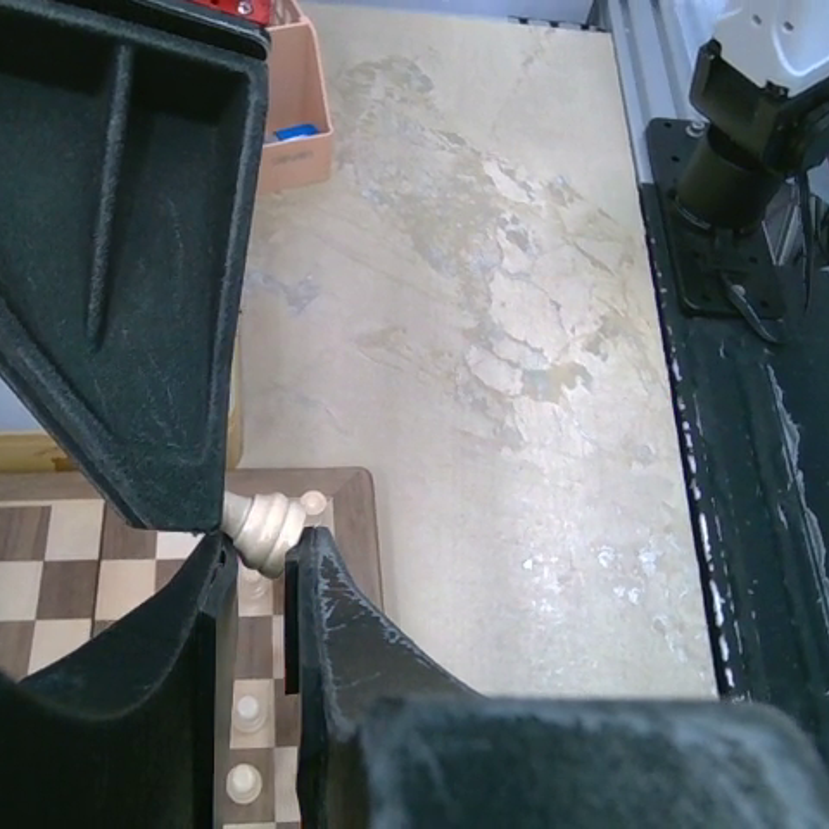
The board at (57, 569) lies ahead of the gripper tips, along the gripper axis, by 0.12 m.
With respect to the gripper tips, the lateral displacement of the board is 0.12 m to the left.
